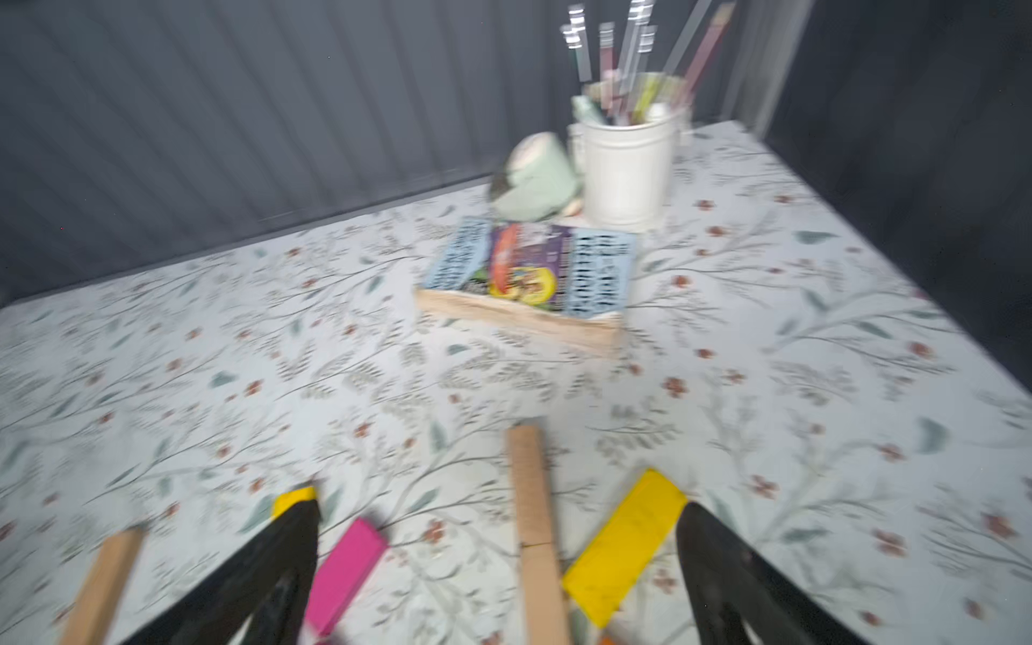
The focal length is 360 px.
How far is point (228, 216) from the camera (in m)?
0.532
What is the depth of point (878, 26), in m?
0.317
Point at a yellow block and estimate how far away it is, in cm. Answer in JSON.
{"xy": [625, 541], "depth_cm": 22.4}
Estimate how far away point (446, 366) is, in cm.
34.2
